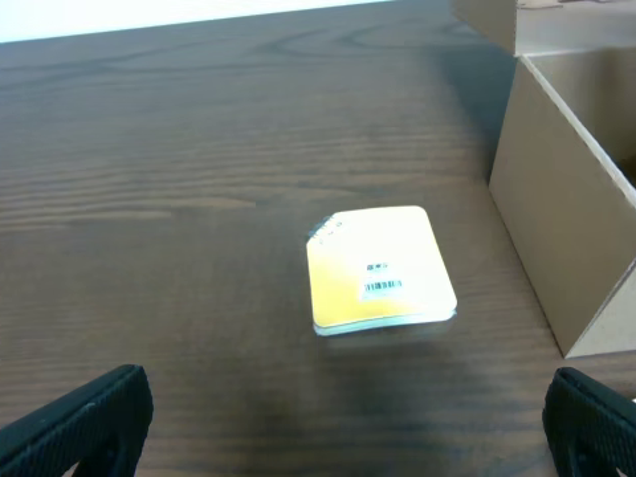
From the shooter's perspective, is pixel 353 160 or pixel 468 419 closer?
pixel 468 419

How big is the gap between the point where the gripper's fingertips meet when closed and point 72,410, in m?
0.051

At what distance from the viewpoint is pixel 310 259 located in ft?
0.852

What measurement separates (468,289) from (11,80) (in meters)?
0.524

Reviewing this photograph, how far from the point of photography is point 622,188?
156 millimetres

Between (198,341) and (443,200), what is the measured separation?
188 millimetres

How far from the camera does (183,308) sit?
266mm

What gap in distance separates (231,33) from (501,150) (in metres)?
0.379

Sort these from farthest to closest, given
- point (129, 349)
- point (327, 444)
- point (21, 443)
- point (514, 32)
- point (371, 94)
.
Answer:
1. point (371, 94)
2. point (129, 349)
3. point (514, 32)
4. point (327, 444)
5. point (21, 443)

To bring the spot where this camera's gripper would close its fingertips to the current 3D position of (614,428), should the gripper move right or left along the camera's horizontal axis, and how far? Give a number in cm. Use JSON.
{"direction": "right", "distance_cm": 4.5}

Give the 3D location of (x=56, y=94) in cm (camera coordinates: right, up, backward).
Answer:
(-26.9, 14.8, -45.6)

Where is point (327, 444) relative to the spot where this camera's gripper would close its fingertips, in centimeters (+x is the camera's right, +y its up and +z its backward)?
(0.0, -6.5, -11.0)

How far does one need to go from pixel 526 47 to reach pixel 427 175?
112 mm

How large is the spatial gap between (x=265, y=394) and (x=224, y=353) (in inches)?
1.37

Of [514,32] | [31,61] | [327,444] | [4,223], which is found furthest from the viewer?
[31,61]

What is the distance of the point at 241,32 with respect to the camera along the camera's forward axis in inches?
20.33

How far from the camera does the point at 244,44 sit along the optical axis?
49.4 centimetres

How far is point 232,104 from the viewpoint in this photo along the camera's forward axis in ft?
1.355

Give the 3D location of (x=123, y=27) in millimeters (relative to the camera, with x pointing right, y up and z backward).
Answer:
(-243, 265, -551)

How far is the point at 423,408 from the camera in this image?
21.1 centimetres

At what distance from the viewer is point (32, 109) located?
1.442ft

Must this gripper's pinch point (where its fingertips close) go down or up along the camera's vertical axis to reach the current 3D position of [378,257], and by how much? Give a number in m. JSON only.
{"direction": "up", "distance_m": 0.023}

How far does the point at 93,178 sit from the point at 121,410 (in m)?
0.317

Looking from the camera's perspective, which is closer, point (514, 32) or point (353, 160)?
point (514, 32)

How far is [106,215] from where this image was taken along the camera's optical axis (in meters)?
0.327

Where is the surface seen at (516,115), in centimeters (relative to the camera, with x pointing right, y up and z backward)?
(11.5, 7.1, -24.2)

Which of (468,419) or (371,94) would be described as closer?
(468,419)
